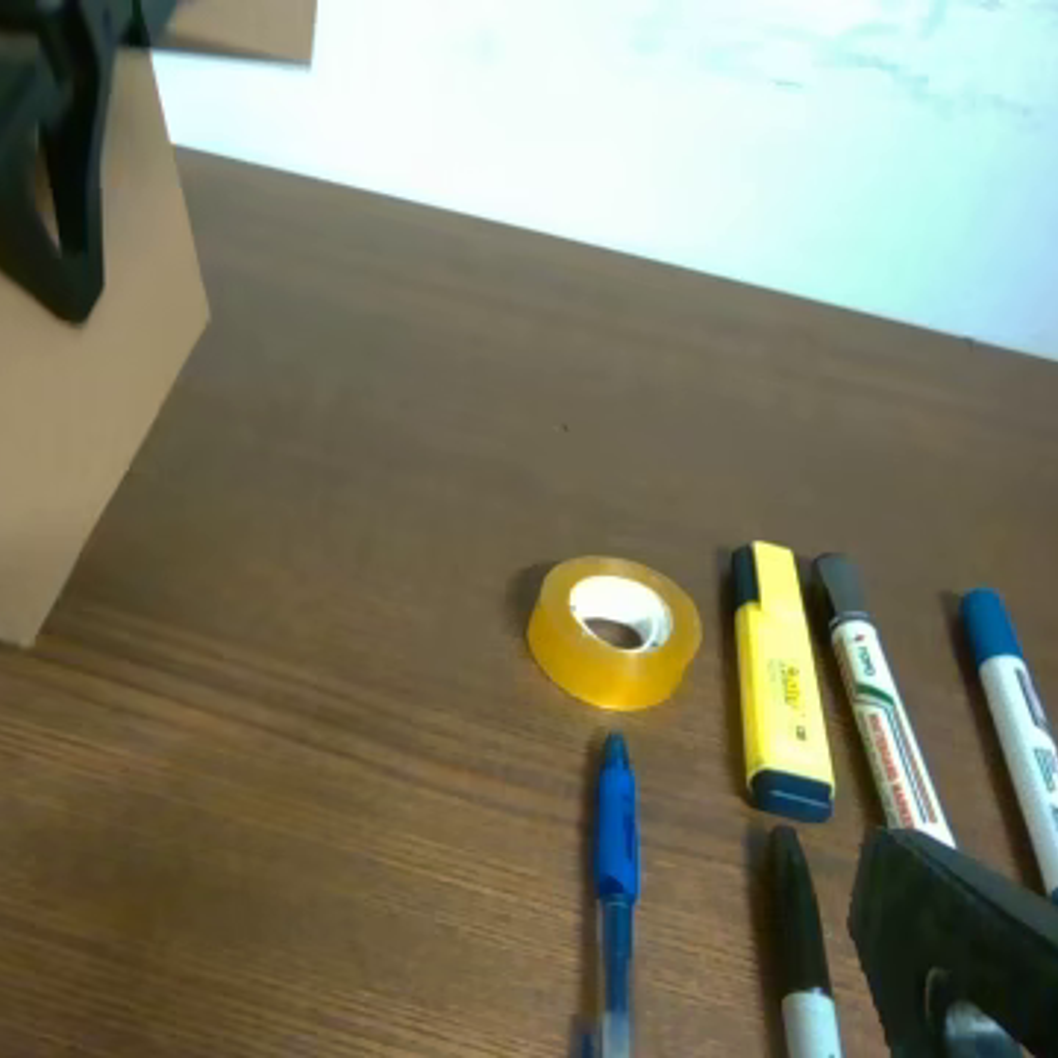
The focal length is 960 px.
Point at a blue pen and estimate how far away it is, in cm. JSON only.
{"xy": [618, 836], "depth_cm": 26.4}
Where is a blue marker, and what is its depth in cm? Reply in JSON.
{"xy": [1047, 806], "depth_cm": 29.1}
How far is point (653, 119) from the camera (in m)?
0.545
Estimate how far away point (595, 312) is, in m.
0.525
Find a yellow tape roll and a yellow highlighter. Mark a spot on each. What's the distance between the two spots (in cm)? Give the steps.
Yellow tape roll: at (609, 598), depth ≈ 33.1 cm
Yellow highlighter: at (786, 739), depth ≈ 29.6 cm
Gap across the image ≈ 6.3 cm
Depth gap = 33.1 - 29.6 = 3.5 cm
Distance = √(gap across the image² + depth gap²) = √(6.3² + 3.5²) = 7.2 cm
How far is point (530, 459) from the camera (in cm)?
41.1
